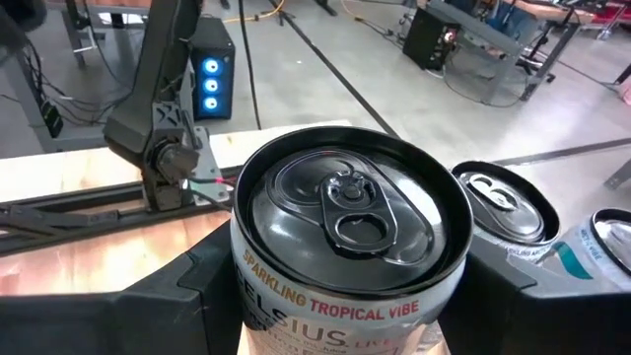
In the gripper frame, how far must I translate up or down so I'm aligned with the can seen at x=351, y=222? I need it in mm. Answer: Approximately 20mm up.
